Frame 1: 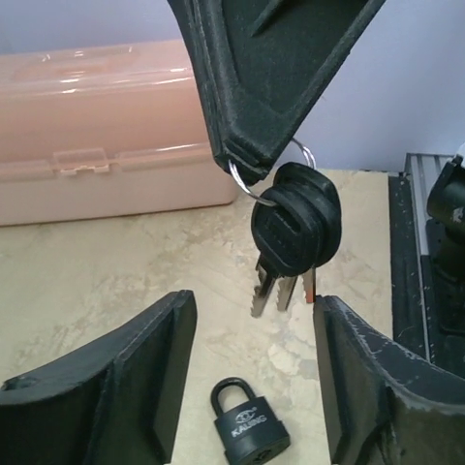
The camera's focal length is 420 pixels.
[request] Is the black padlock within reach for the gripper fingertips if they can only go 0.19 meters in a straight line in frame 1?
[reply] No
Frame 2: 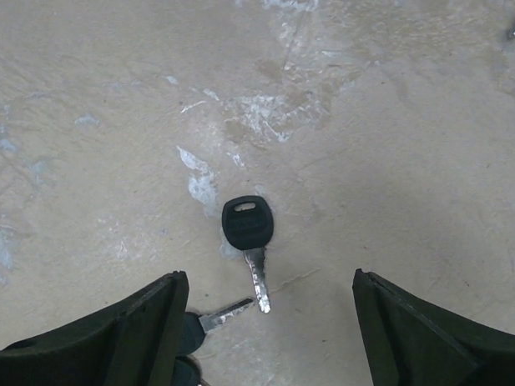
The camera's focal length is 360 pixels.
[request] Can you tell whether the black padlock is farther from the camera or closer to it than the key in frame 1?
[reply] Farther
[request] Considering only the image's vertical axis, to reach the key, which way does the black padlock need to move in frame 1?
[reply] Up
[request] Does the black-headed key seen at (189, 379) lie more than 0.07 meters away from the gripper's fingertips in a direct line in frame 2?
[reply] Yes
